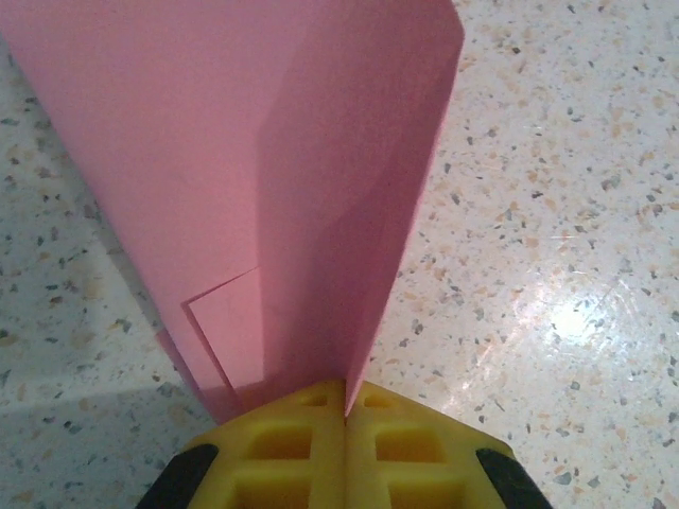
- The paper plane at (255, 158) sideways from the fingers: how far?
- left: 2.0 cm
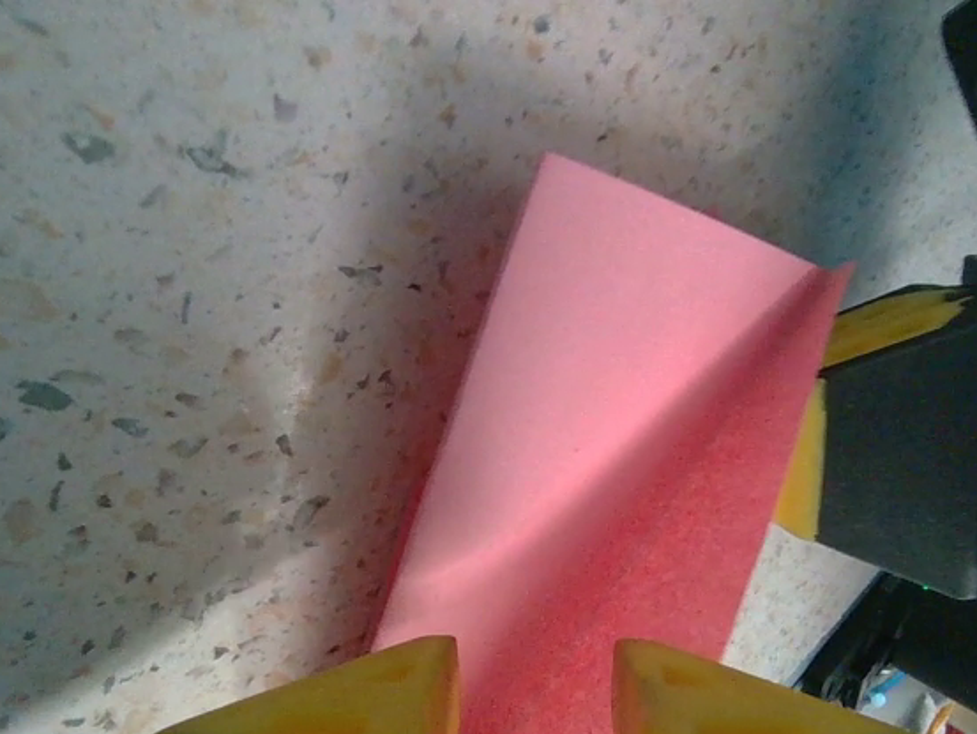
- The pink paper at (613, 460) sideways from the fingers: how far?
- right: 1.4 cm
